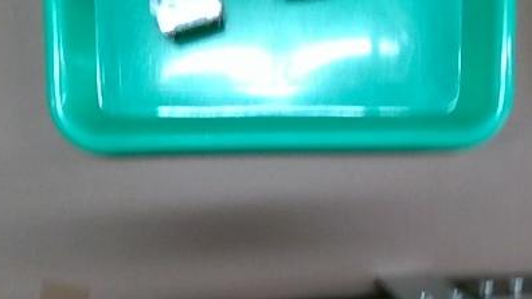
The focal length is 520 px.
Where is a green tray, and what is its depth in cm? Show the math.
Location: (395, 62)
Edges: (46, 12), (513, 12)
Span in the image = 513 - 46 = 467 px
Real span ≈ 25.0 cm
Depth = focal length × real span / span in the image = 520 × 25.0 / 467 = 27.8 cm
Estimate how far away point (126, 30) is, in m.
0.300
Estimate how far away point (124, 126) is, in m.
0.294
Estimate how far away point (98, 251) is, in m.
0.311
